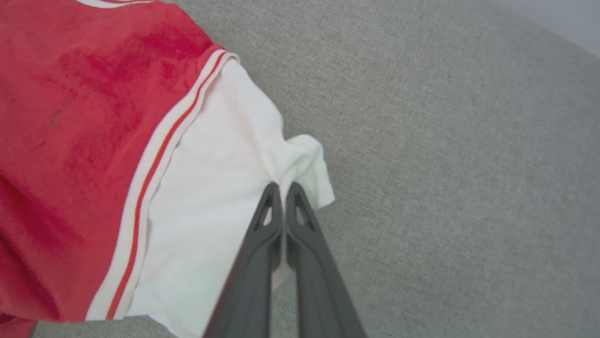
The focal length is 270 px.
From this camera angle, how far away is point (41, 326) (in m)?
0.139

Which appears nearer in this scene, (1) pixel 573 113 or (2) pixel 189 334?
(2) pixel 189 334

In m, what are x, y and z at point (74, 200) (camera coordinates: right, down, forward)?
(-0.124, 0.017, 0.136)

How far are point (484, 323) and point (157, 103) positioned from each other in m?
0.248

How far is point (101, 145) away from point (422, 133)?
20.5 cm

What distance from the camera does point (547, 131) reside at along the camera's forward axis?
211mm

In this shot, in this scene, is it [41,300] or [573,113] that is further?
[573,113]

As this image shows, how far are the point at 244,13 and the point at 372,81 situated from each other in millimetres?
103

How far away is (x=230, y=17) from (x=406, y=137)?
14.9 cm

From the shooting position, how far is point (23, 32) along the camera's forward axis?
15.4cm

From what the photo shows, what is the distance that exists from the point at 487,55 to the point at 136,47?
0.254m

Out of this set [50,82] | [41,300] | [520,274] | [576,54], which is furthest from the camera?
[576,54]

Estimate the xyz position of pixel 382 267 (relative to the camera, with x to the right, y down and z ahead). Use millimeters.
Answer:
(52, 62, 170)

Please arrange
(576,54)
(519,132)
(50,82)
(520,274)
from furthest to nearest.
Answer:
(576,54)
(519,132)
(520,274)
(50,82)

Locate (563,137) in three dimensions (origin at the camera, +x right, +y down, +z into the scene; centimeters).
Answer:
(20.3, -2.4, 21.2)

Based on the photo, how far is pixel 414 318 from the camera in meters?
0.168

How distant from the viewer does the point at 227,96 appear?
144 millimetres

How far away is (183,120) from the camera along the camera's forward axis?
0.486ft

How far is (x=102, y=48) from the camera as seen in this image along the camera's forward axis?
0.500ft

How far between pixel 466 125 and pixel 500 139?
28mm

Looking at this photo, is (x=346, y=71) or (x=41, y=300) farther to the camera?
(x=346, y=71)

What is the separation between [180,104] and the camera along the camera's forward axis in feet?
0.496

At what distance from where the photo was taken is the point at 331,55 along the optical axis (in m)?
0.193
